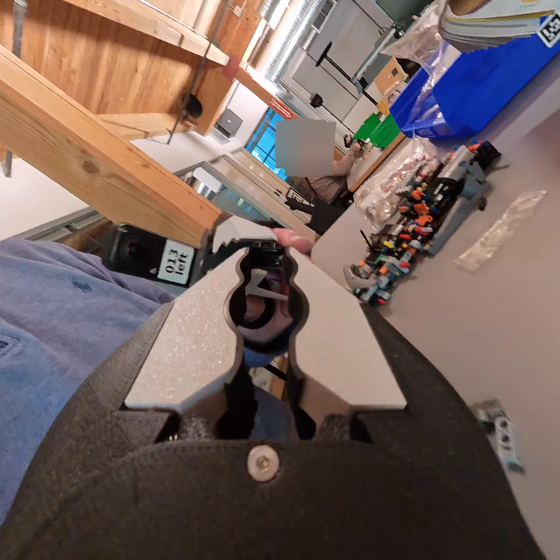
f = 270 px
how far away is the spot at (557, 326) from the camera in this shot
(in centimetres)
18.5
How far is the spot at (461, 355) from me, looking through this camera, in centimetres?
22.7
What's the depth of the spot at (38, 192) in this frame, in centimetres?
209.7
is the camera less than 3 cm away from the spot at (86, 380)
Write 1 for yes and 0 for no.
0
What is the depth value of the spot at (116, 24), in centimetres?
261.5
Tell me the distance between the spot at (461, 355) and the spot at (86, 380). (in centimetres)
25.4
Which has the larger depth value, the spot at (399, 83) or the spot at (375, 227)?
spot at (399, 83)
